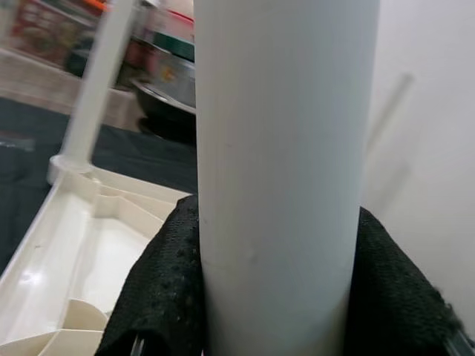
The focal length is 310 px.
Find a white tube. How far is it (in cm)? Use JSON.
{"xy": [284, 66], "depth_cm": 5.2}
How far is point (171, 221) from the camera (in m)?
0.074
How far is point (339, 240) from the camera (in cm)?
5.8
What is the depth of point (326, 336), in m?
0.061
